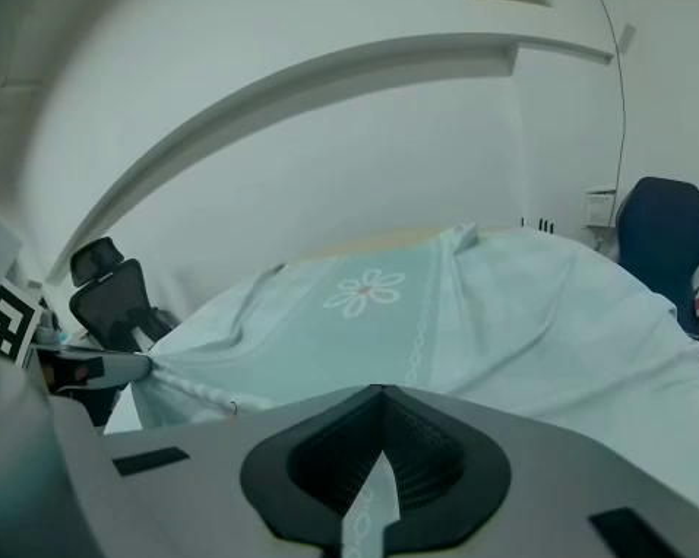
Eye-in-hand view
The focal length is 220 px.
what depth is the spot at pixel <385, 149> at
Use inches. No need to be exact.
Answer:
36 in
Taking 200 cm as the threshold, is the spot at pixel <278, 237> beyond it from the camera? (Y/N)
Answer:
N
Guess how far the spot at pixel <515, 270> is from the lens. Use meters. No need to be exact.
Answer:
0.29 m
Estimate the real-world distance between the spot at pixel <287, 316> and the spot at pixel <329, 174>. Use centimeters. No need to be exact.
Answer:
79 cm
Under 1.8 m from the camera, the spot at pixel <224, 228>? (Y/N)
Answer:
Y
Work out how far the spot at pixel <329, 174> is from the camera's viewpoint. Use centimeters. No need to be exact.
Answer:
99 cm
